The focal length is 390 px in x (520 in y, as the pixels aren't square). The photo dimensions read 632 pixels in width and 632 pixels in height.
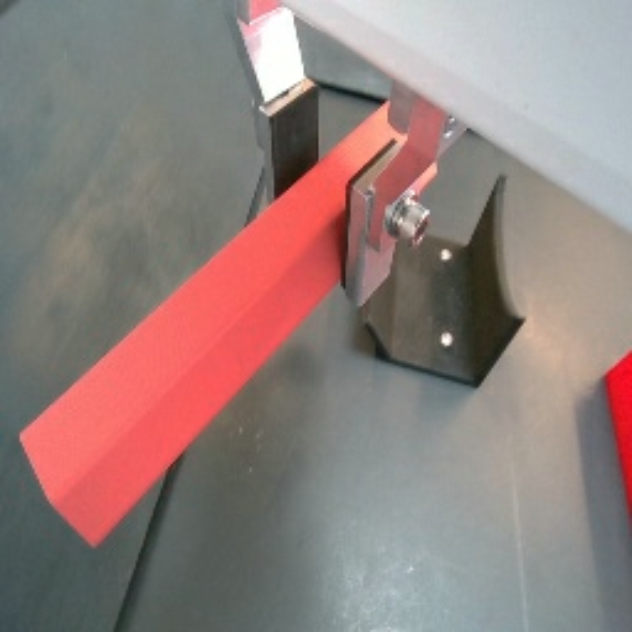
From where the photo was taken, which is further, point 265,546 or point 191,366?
point 265,546

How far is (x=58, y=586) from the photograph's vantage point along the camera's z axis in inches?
8.00

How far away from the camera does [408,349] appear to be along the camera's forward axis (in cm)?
32.6

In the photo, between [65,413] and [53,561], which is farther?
[53,561]

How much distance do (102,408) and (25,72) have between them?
0.750 ft

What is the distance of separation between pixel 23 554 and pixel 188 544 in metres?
0.09

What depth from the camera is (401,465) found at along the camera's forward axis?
0.29 meters

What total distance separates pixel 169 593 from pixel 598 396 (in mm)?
358

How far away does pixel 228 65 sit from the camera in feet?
1.31

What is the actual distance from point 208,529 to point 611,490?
0.30 metres

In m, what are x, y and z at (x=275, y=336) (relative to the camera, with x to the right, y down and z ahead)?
(-0.012, 0.006, 0.141)

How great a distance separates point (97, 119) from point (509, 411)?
1.184ft

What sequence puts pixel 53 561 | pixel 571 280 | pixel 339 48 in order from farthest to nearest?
pixel 339 48 > pixel 571 280 > pixel 53 561

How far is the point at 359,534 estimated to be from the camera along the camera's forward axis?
263 mm

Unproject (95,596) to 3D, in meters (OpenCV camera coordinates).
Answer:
(-0.121, 0.119, 0.215)

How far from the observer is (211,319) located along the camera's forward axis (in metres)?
0.12

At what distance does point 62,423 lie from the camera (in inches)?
4.18

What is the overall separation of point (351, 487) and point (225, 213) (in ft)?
0.69

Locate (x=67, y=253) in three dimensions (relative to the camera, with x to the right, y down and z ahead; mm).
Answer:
(-152, -30, 241)

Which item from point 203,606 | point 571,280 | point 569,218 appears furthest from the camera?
point 569,218

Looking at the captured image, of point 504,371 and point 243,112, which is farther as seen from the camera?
point 243,112

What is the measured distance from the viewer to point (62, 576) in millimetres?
206

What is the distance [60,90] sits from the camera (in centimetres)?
25.9
